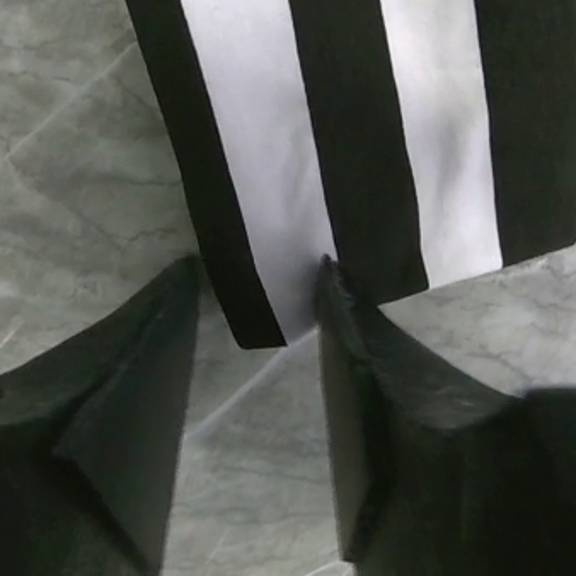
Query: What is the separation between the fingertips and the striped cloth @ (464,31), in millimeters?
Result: 68
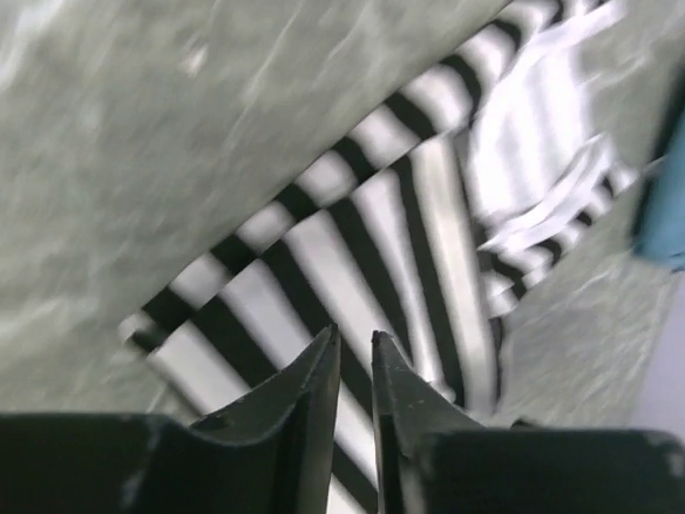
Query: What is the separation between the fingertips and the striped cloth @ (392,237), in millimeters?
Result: 108
